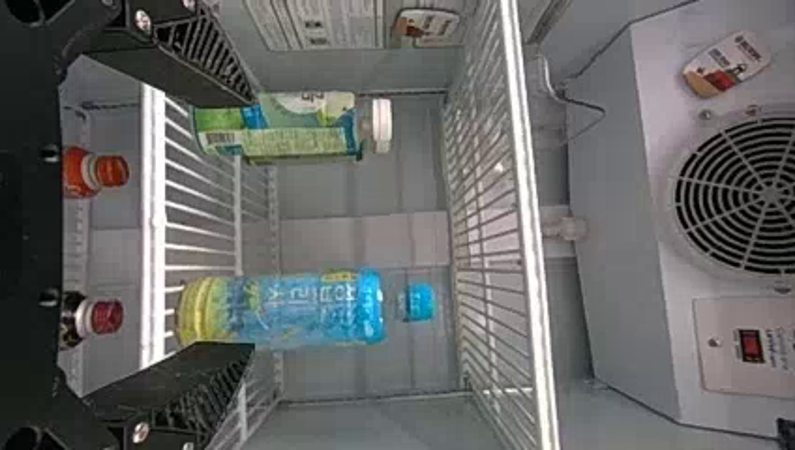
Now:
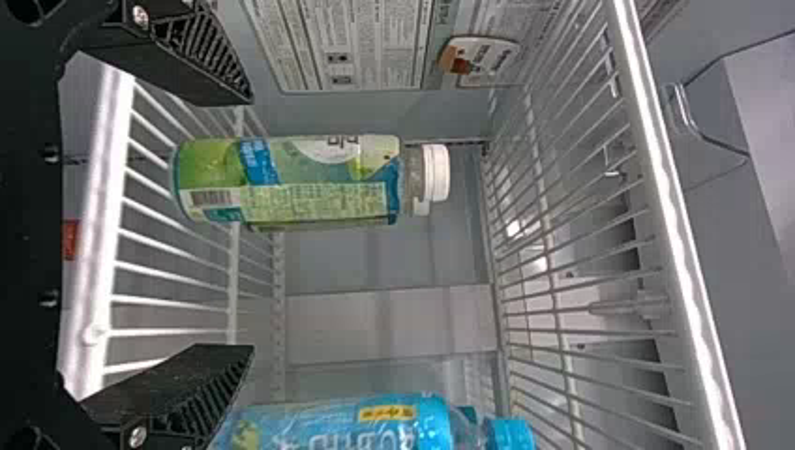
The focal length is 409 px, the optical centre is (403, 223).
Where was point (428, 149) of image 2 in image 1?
[376, 102]
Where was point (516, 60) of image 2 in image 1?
[458, 27]
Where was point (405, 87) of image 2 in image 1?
[371, 47]
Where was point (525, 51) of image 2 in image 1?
[465, 20]
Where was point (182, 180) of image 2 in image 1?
[200, 126]
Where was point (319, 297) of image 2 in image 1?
[307, 220]
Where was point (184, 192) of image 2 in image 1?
[201, 134]
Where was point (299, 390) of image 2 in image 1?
hidden
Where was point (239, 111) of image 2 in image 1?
hidden
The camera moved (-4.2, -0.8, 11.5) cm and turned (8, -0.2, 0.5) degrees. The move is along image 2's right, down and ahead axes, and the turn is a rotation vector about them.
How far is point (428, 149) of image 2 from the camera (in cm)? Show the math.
Match in image 1: (376, 102)
Lens distortion: small
With the camera's turn undone = (376, 102) rotated by (-8, 0.2, -0.5) degrees = (377, 162)
Disparity in x = 377 − 428 = -51 px
Pixels from centre = 377 − 403 = -26 px
Depth = (focal length × move right − pixels from centre × move ahead) ÷ disparity = (409 × (-4.2) − (-26) × 11.5) ÷ (-51) = (-1717.8 − (-299)) ÷ (-51) = -1418.8 ÷ (-51) = 27.8 cm
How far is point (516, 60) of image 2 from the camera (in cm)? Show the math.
Match in image 1: (458, 27)
Lens distortion: small
With the camera's turn undone = (458, 27) rotated by (-8, 0.2, -0.5) degrees = (455, 93)
Disparity in x = 455 − 516 = -61 px
Pixels from centre = 455 − 403 = 52 px
Depth = (focal length × move right − pixels from centre × move ahead) ÷ disparity = (409 × (-4.2) − 52 × 11.5) ÷ (-61) = (-1717.8 − 598) ÷ (-61) = -2315.8 ÷ (-61) = 38.0 cm
